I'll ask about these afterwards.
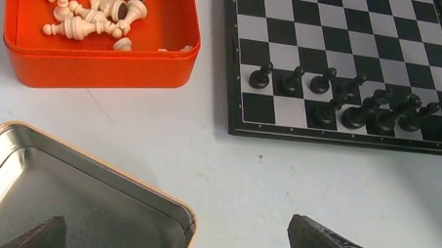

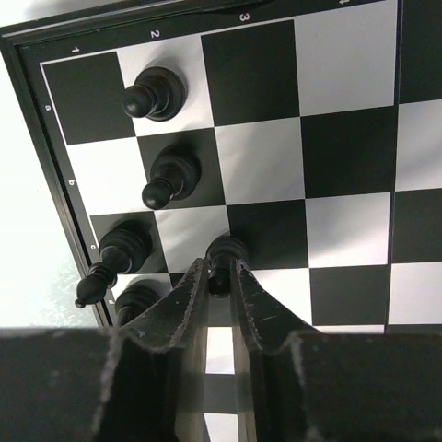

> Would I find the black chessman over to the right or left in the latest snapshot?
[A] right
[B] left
[B]
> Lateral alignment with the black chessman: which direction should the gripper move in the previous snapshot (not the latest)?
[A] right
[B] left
[A]
